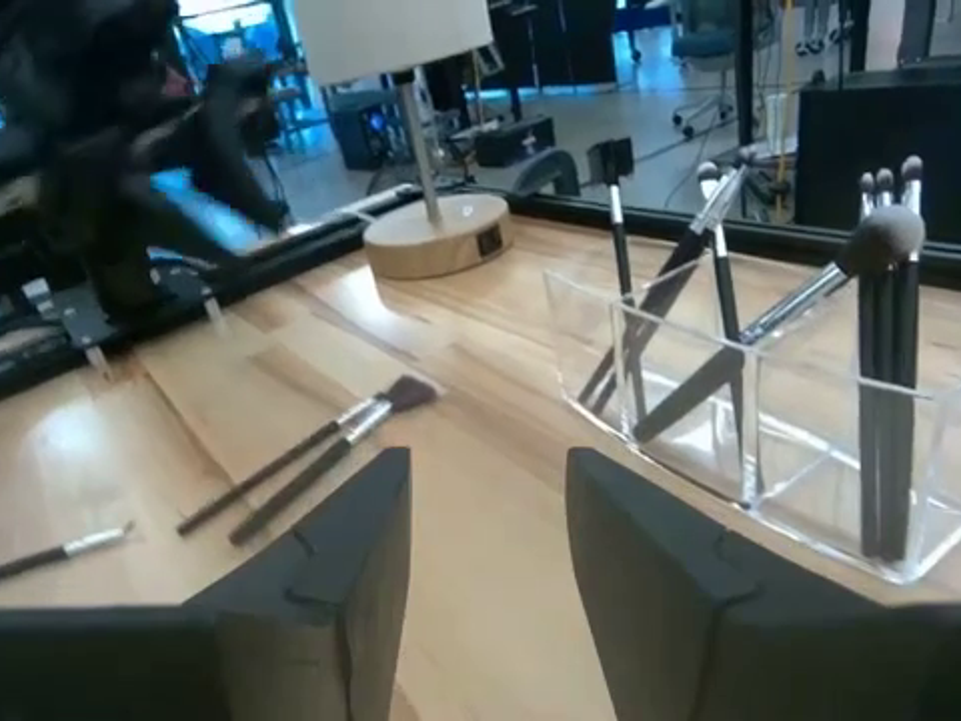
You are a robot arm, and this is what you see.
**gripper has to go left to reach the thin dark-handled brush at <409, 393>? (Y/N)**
Y

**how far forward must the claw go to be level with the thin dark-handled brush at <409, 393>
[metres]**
0.272 metres

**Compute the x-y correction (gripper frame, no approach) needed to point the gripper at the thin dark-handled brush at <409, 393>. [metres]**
0.026 metres to the left, 0.102 metres down

